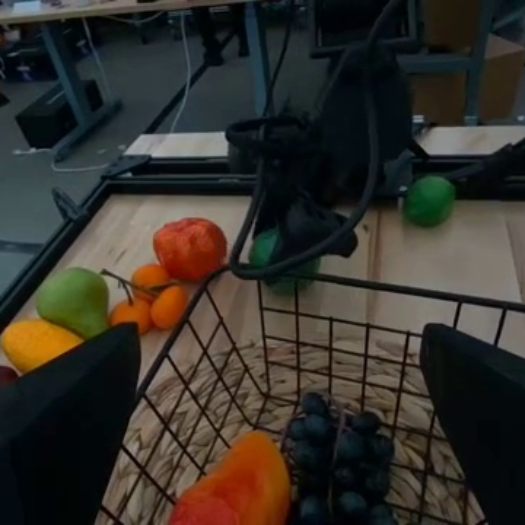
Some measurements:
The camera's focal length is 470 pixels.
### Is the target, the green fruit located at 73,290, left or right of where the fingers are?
left

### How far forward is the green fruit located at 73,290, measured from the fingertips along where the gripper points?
324 millimetres

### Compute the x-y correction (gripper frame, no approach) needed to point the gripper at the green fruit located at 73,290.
179 millimetres to the left / 123 millimetres down

